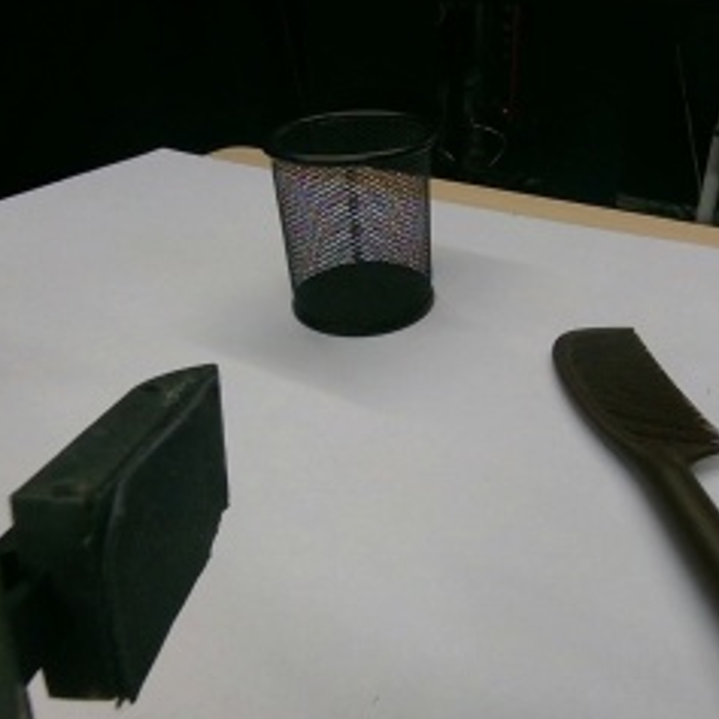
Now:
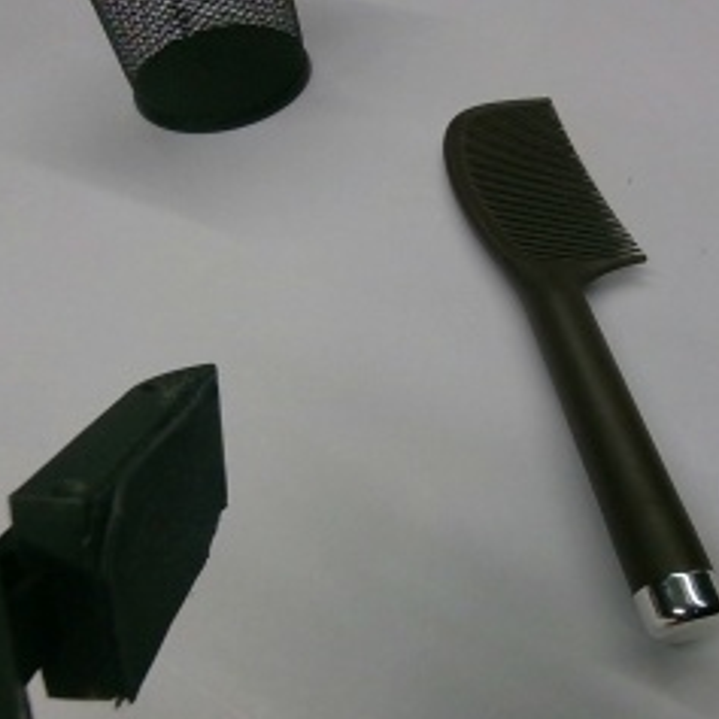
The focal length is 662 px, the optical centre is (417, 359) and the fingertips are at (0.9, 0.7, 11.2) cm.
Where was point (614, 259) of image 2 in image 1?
[708, 447]
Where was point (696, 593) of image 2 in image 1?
out of view
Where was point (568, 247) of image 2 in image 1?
[670, 435]
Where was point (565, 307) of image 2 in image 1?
[678, 479]
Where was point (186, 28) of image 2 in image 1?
[351, 259]
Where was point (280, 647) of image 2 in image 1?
out of view
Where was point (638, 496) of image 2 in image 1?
out of view
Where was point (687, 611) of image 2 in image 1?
out of view
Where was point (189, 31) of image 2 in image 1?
[353, 261]
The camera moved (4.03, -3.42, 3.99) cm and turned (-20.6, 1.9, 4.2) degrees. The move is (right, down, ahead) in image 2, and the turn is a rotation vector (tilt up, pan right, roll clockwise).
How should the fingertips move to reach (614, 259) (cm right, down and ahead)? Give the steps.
Same point in image 1: (708, 447)
Lens distortion: small
With the camera's turn undone = (708, 447) rotated by (20.6, -1.9, -4.2) degrees = (685, 185)
Parallax in y = 185 - 259 = -74 px
Pixels from centre = 185 - 359 = -174 px
Depth = (focal length · move down - pixels from centre · move ahead) / parallax = (662 · (-3.42) - (-174) · 3.99) / (-74) = (-2264.04 - (-694.26)) / (-74) = -1569.78 / (-74) = 21.2 cm
Right of the camera = (x - centre x) · depth / focal length = (614 - 417) · 21.2 / 662 = 6.3 cm
Down from the camera = (y - centre y) · depth / focal length = (259 - 359) · 21.2 / 662 = -3.2 cm
From the fingertips = (right, down, depth) - fingertips = (6.3, -3.2, 21.2) - (0.9, 0.7, 11.2) = (5.4, -3.9, 10.0) cm
Would the fingertips close on that exact spot? no
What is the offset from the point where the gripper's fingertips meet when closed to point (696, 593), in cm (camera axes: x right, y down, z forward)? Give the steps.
Same point in image 1: out of view, so can't triangulate
Estimated depth ≈ 13.8 cm
Right of the camera = (x - centre x) · depth / focal length = (696 - 417) · 13.8 / 662 = 5.8 cm
Down from the camera = (y - centre y) · depth / focal length = (593 - 359) · 13.8 / 662 = 4.9 cm
From the fingertips = (right, down, depth) - fingertips = (5.8, 4.9, 13.8) - (0.9, 0.7, 11.2) = (4.9, 4.2, 2.6) cm
Would the fingertips close on that exact spot? no
